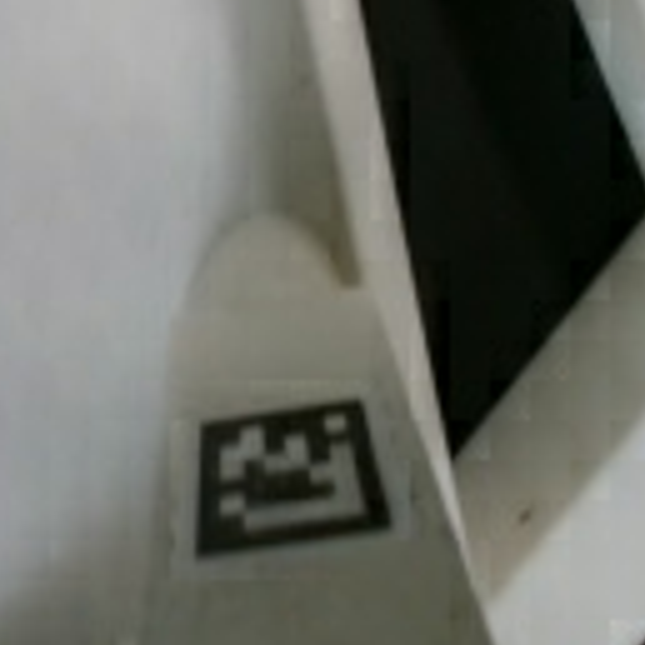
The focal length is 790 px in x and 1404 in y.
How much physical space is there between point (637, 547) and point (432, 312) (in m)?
0.042

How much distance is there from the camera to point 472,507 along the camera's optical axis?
14.8 cm

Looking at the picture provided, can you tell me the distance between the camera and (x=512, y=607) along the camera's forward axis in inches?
5.27

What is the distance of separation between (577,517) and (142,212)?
0.081 m

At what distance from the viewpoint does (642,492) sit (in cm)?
13.2

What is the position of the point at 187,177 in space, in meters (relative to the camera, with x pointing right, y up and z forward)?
(-0.025, 0.015, 0.143)

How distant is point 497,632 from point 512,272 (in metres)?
0.040

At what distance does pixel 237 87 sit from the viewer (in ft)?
0.462

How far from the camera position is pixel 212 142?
0.142 meters

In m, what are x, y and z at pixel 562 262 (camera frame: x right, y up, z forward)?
(0.045, 0.006, 0.154)

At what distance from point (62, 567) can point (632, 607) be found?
0.105 metres

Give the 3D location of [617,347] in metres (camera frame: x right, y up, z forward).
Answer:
(0.051, -0.003, 0.142)

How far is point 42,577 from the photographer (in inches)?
6.04

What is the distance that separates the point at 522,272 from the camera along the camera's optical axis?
0.506 ft

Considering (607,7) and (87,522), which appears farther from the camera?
(87,522)

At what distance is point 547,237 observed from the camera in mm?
153

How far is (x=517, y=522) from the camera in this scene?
5.43 inches

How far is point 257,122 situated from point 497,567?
0.060 m

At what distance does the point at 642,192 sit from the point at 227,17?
7.9 cm

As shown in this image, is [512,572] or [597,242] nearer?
[512,572]
